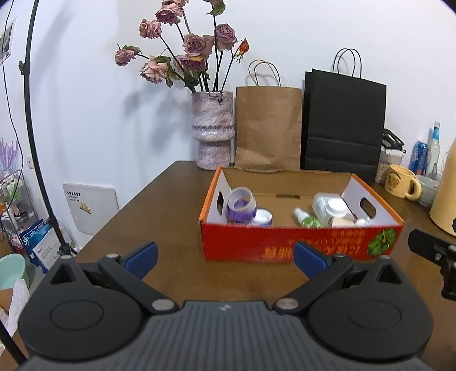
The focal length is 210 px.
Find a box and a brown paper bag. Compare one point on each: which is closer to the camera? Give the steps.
Box: pixel (279, 192), depth: about 50.8 cm
Brown paper bag: pixel (268, 112), depth: about 62.5 cm
Depths: 50.8 < 62.5
Closer: box
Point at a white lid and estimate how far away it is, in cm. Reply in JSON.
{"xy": [336, 206], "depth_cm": 37.3}
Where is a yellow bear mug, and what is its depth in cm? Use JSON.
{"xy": [401, 178], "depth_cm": 48.9}
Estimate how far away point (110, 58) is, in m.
0.665
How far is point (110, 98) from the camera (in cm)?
74.3
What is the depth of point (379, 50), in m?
0.491
